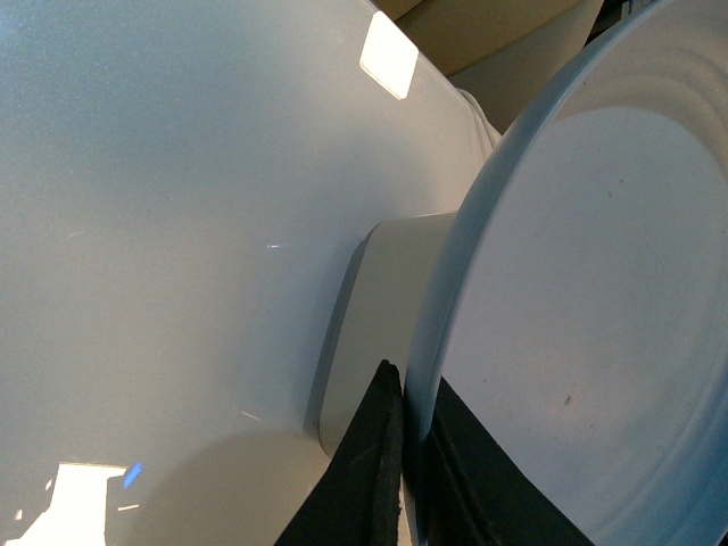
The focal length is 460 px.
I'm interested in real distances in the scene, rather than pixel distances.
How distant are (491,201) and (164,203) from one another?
316mm

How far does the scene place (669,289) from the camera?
0.534ft

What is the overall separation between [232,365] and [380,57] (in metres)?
0.355

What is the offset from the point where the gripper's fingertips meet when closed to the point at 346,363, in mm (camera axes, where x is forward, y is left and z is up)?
(293, 24, -52)

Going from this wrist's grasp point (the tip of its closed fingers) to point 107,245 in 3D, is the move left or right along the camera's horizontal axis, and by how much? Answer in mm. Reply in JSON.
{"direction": "left", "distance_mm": 188}

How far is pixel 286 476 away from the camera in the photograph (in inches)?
15.64

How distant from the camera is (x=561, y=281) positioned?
13.1 cm

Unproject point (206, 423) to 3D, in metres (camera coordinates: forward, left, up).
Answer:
(0.355, 0.123, -0.113)

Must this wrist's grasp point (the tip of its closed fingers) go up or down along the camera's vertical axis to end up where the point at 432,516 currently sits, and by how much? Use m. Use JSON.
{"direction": "down", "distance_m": 0.019}

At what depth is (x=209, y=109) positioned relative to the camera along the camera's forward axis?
0.366 metres

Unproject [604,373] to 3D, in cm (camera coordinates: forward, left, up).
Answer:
(15.5, -8.3, -3.2)

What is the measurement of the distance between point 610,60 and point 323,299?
0.341 metres

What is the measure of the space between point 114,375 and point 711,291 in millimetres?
346

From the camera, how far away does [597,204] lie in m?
0.132

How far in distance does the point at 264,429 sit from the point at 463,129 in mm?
427

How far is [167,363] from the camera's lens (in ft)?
1.112

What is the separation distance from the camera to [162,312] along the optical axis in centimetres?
33.8

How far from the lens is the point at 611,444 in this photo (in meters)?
0.168

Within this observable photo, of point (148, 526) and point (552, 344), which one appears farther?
point (148, 526)

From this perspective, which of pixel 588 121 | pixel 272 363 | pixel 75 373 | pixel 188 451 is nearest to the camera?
pixel 588 121

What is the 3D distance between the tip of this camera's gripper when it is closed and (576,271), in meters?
0.067

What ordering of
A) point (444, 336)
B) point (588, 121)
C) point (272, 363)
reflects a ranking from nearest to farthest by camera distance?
point (444, 336) < point (588, 121) < point (272, 363)

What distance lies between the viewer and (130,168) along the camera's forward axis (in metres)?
0.327

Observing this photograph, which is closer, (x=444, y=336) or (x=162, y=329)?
(x=444, y=336)

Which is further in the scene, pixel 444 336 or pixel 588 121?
pixel 588 121

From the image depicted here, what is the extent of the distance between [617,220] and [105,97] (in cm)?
33.4

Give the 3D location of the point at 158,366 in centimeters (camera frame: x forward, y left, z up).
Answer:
(33.5, 15.2, -6.5)
